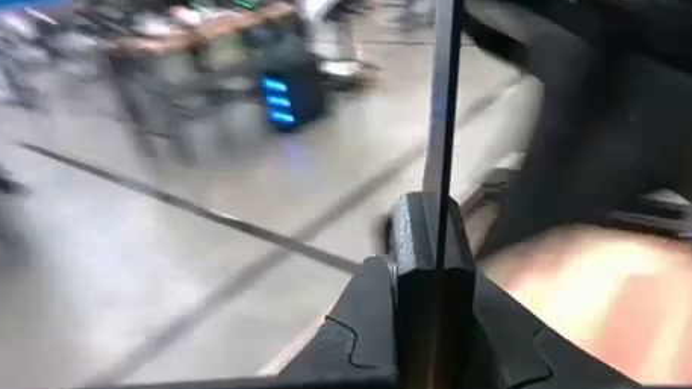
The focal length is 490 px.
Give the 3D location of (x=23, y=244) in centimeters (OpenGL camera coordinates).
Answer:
(-177.9, -27.9, -286.6)

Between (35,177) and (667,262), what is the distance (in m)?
4.11

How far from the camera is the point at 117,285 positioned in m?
2.37

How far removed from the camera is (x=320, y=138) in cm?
361.3

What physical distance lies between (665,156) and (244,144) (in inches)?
146.03

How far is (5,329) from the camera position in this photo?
7.253 ft

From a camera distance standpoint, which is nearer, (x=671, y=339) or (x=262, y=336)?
(x=671, y=339)

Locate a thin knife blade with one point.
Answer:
[442, 64]

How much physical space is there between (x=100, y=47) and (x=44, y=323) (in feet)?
6.40

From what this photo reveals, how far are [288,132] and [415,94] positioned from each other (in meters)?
1.15

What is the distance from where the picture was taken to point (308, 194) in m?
2.85

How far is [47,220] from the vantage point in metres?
3.10

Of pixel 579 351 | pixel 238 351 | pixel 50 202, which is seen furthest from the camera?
pixel 50 202

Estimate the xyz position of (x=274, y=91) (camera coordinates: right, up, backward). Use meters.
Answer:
(-0.517, 0.763, -3.720)

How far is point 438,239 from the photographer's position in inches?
3.41

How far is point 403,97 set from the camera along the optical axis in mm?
4129

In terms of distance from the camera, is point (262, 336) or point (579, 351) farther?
point (262, 336)

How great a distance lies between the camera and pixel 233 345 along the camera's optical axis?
1.87m
